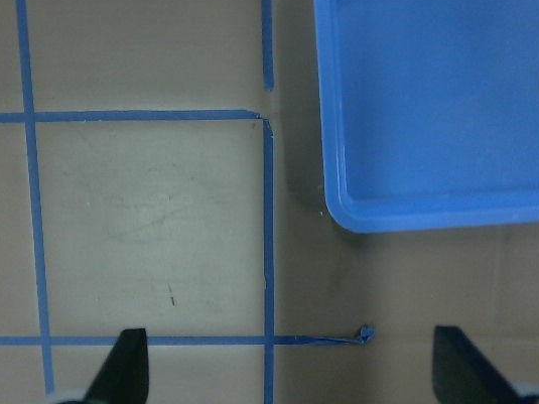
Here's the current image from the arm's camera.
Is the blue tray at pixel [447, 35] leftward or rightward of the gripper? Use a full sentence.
To line up with the blue tray, the gripper must shift right.
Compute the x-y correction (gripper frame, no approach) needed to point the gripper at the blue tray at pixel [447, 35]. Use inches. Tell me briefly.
It's 6.8 in to the right and 5.8 in up.
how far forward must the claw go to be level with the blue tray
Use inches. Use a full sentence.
Only counting the approach direction, the blue tray is forward of the fingertip plane by 12.5 in.
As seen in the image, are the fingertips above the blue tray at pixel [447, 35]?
No.
